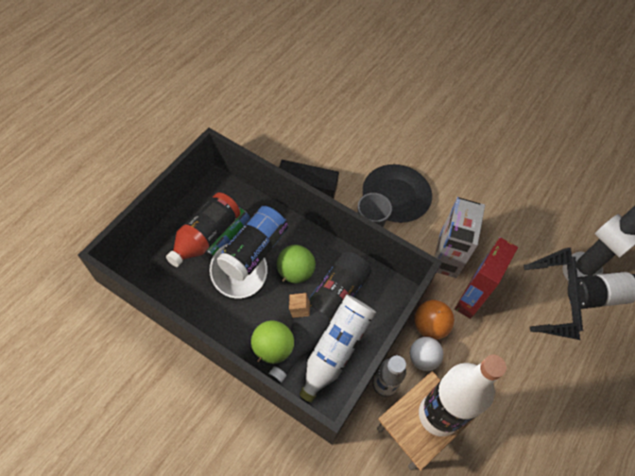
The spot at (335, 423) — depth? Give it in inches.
37.2
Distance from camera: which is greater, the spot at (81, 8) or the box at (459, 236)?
spot at (81, 8)
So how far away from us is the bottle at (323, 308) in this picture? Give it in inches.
43.0
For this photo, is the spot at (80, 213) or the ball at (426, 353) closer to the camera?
ball at (426, 353)
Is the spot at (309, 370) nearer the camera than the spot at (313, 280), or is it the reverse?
spot at (309, 370)
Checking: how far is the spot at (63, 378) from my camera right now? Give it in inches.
42.5
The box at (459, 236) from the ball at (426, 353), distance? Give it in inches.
9.5
